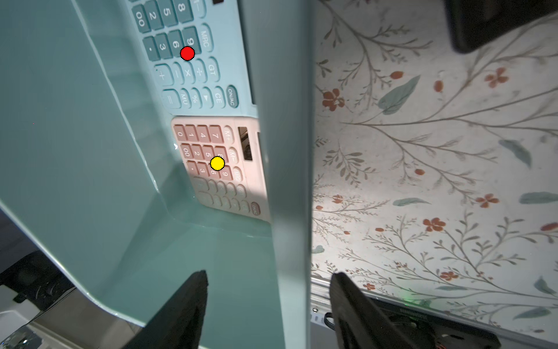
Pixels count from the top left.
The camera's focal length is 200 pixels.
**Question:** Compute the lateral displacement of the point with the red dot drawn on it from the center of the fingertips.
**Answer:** For the point with the red dot drawn on it: 80 mm left.

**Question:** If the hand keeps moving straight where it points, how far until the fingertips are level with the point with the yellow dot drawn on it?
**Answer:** Close to 151 mm.

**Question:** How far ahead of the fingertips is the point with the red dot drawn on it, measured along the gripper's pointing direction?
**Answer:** The point with the red dot drawn on it: 147 mm.

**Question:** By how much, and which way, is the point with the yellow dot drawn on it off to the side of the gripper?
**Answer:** That's 65 mm left.

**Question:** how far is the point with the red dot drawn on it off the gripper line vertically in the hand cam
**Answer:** 98 mm up relative to the gripper axis.

